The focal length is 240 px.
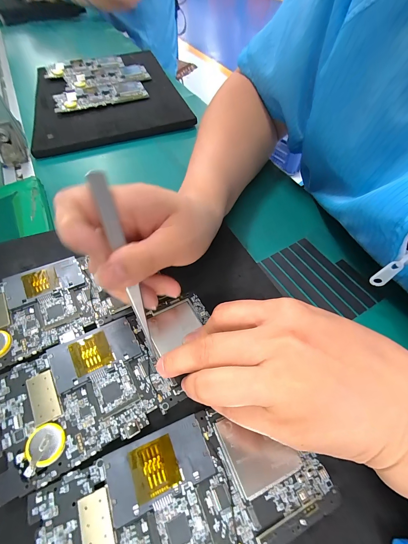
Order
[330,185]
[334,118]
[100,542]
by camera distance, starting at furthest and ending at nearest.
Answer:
[330,185] > [334,118] > [100,542]

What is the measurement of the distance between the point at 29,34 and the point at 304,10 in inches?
33.52

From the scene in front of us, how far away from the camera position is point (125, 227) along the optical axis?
0.154 metres

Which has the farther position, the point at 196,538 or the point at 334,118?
the point at 334,118

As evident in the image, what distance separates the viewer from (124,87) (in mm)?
435

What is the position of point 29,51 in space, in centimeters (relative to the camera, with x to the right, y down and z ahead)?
(-51.1, -64.1, 71.2)

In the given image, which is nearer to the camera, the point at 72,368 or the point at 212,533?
the point at 212,533

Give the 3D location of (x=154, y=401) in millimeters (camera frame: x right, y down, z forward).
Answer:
(-33, 86, 158)

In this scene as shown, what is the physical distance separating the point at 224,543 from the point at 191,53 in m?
2.600

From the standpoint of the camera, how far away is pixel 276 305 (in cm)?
14.0

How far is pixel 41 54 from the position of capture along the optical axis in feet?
2.402

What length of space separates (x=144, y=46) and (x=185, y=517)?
48.63 inches

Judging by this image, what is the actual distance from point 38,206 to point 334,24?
31.2 cm

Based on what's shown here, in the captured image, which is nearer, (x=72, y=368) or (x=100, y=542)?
(x=100, y=542)

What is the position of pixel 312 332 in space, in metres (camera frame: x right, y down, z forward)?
(0.054, 0.030, 0.123)

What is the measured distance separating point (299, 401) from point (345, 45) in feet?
0.779

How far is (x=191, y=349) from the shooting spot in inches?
5.55

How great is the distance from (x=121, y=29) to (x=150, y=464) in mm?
1117

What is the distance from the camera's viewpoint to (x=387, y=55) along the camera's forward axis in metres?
0.172

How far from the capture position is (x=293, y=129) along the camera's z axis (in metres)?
0.278

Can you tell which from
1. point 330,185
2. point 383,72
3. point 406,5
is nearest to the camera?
point 406,5

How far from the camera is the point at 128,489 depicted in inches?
4.92

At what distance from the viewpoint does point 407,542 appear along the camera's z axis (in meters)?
0.127
